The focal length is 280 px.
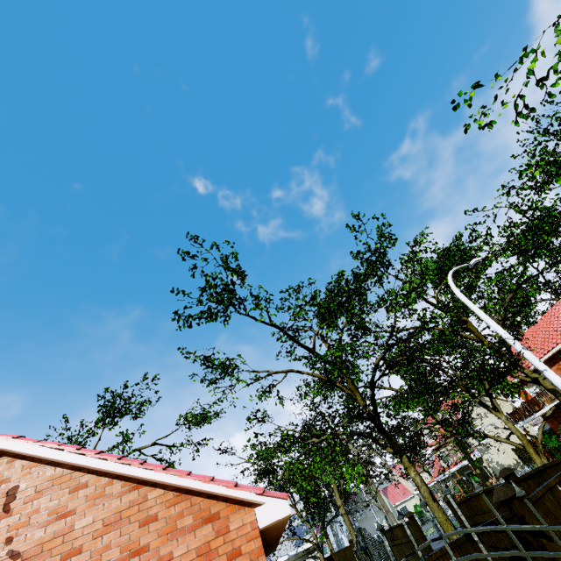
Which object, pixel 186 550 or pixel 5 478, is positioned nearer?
pixel 186 550

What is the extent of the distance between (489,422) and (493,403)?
3129 cm

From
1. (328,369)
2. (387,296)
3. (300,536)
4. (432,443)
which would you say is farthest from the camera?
(432,443)

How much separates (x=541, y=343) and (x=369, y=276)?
21031 millimetres

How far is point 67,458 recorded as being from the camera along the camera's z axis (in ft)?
18.5

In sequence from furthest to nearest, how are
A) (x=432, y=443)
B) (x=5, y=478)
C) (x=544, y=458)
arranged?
(x=432, y=443)
(x=544, y=458)
(x=5, y=478)

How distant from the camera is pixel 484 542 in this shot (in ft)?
10.6

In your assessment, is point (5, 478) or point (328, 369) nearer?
point (5, 478)

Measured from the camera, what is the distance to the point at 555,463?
209 inches

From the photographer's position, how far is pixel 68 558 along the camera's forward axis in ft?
15.8

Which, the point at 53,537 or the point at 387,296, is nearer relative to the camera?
the point at 53,537

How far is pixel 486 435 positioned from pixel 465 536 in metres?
8.42

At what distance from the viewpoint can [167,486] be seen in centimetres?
560

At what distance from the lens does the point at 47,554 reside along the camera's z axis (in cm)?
485

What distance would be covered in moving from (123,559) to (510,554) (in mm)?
5977

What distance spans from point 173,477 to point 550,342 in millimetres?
30618

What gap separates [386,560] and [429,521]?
34.4 metres

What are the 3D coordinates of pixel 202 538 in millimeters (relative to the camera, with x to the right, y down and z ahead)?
(-1403, 4670, 5074)

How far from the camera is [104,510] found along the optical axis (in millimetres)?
5301

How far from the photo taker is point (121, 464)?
5598mm

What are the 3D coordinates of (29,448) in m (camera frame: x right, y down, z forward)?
(-5.13, 3.43, 5.73)

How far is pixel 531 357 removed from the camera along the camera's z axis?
332 inches

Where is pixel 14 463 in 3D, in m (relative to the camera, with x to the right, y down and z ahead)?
(-5.49, 3.77, 5.79)
